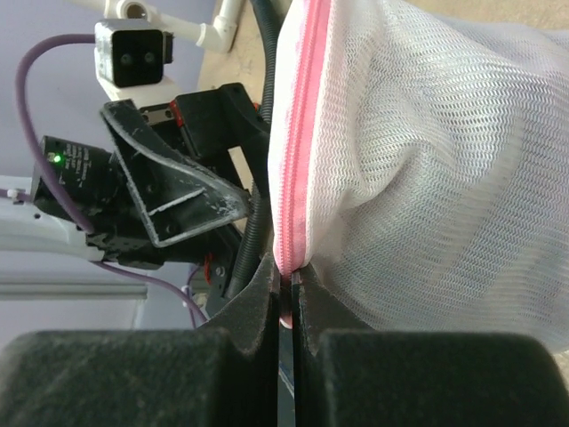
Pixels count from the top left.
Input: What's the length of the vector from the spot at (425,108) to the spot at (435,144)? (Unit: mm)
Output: ~12 millimetres
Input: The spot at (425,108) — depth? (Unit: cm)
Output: ~11.3 centimetres
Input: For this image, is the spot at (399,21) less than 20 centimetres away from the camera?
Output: yes
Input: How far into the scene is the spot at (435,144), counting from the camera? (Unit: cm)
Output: ~10.9 centimetres
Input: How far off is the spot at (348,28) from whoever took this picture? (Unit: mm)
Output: ~107 millimetres
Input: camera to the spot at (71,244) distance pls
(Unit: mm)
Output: ~430 millimetres
